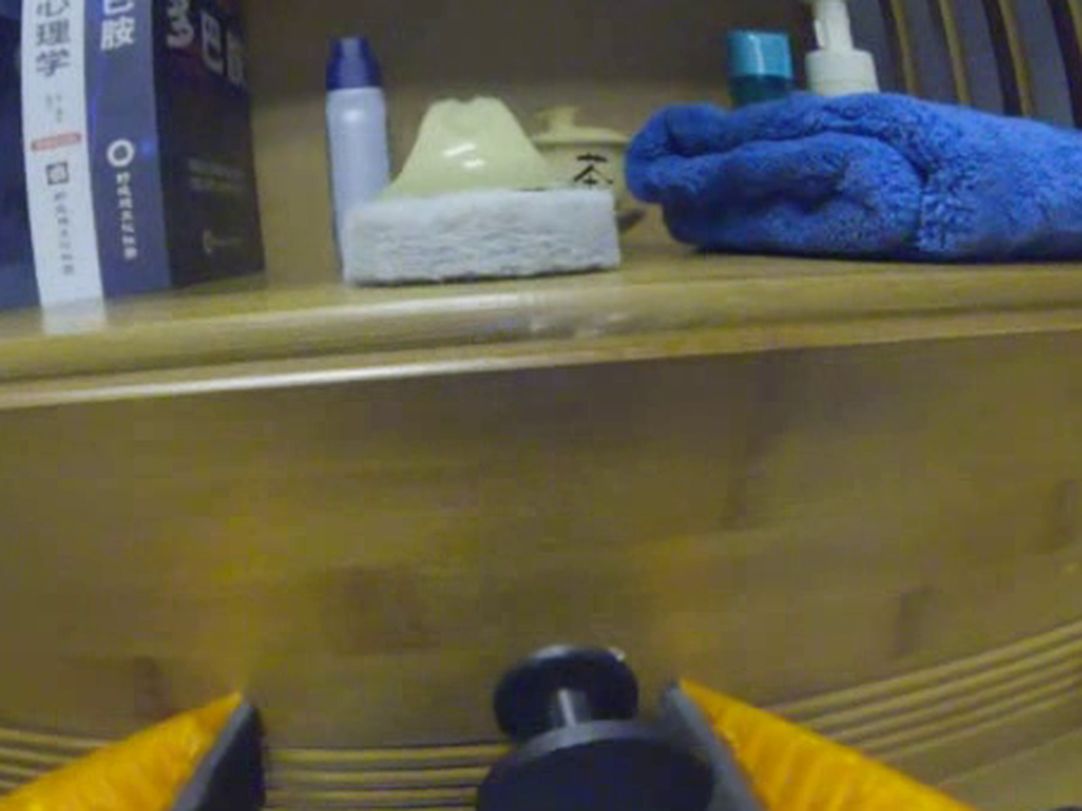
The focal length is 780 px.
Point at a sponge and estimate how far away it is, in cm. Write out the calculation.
Pixel: (456, 235)
Endpoints: (346, 240), (616, 228)
Size in pixels = sqrt((616 - 346)**2 + (240 - 228)**2) = 270 px
True size ~ 6.9 cm
Depth = focal length * true size / size in pixels = 780 * 6.9 / 270 = 19.9 cm
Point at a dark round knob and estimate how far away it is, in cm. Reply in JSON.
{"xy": [594, 793], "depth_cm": 11.0}
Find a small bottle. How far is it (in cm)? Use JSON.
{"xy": [350, 75], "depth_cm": 35.9}
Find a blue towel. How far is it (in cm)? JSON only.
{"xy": [817, 175], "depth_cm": 19.0}
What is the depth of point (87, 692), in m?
0.137
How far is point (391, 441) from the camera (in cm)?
12.7
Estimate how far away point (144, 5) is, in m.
0.287
